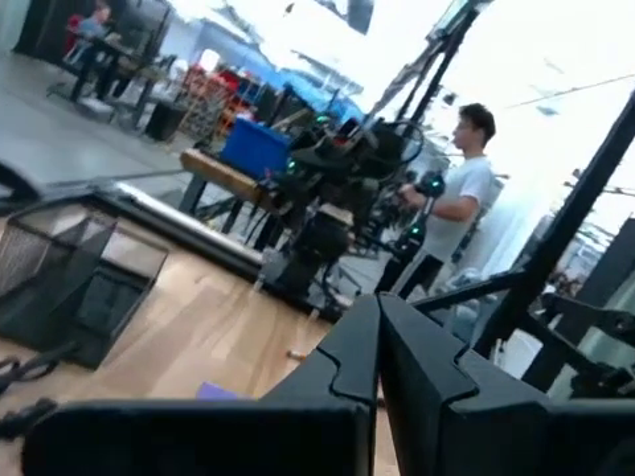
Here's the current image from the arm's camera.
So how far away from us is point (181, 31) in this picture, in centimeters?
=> 504.2 cm
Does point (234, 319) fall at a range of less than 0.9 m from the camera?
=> Yes
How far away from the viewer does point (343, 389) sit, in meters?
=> 0.060 m
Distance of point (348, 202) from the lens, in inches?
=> 26.2 in
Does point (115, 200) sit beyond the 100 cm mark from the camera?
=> No
